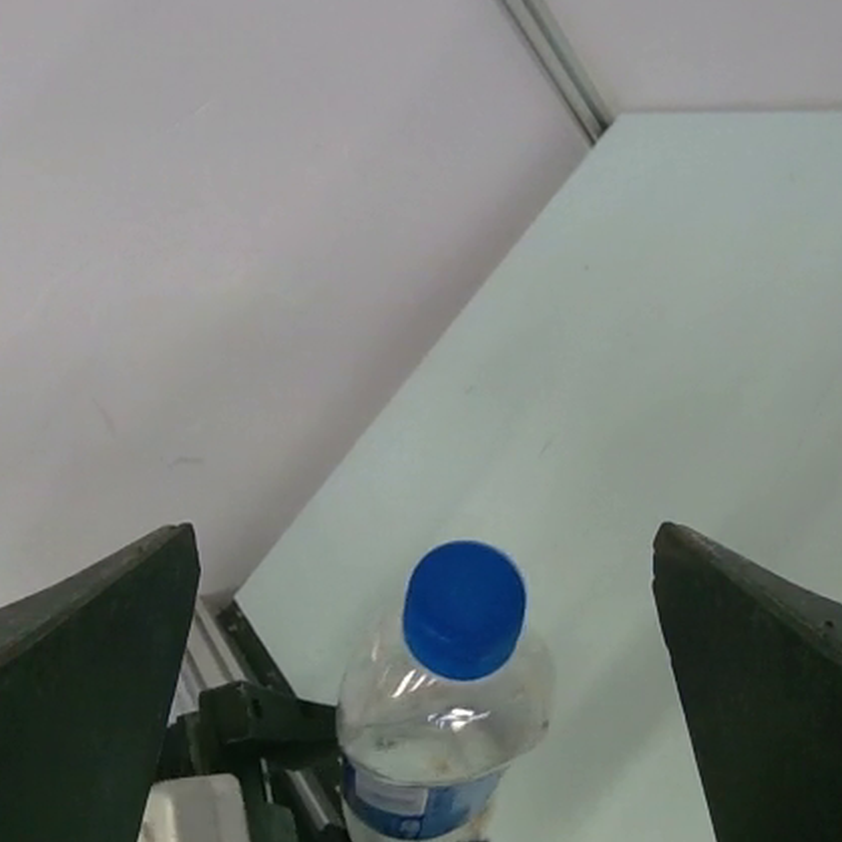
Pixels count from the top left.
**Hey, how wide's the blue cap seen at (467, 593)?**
Best guess: 0.029 meters.

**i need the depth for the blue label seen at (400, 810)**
0.285 meters, roughly.

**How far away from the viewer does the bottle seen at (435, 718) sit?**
It's roughly 0.232 meters from the lens.

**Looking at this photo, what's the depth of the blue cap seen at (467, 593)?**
The camera is 0.196 meters from the blue cap seen at (467, 593).

